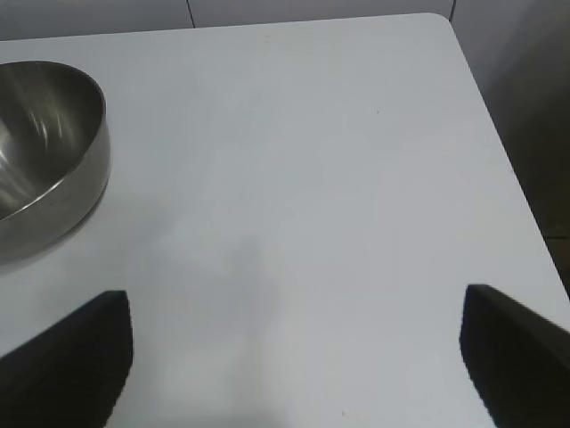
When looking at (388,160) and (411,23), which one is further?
(411,23)

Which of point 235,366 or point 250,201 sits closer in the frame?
point 235,366

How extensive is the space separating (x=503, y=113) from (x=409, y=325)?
0.537 m

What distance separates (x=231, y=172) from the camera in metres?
0.427

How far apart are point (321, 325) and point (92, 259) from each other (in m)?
0.194

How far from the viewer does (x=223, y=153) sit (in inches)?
17.43

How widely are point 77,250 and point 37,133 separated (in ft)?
0.439

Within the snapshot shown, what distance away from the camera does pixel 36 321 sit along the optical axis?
341 millimetres

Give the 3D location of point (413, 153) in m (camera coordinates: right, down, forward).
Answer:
(0.118, -0.047, 0.430)

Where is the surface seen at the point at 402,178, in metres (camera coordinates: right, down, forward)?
(0.103, -0.023, 0.411)

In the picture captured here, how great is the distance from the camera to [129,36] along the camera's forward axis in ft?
1.894

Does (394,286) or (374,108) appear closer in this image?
(394,286)

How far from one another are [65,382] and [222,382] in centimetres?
23.3

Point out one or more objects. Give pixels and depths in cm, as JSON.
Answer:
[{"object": "rice container", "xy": [44, 152], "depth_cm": 43.6}]

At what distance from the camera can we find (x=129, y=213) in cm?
40.1

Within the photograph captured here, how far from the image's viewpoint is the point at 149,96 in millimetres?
502

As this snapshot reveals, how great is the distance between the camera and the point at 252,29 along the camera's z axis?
0.578 meters

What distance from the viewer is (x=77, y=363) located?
94 mm
